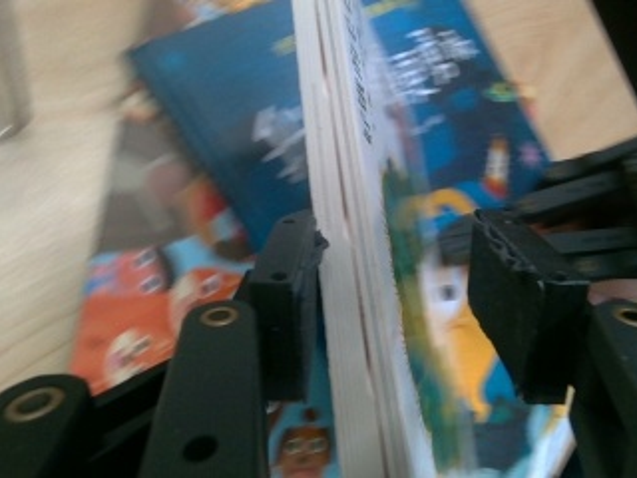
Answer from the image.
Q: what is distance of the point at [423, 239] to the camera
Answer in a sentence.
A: The picture puts the point at [423, 239] at a depth of 9 inches.
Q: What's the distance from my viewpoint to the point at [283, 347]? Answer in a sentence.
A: Along the camera's viewing axis, the point at [283, 347] is 3 inches out.
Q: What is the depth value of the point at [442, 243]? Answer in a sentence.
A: The z-distance from the camera to the point at [442, 243] is 8 inches.
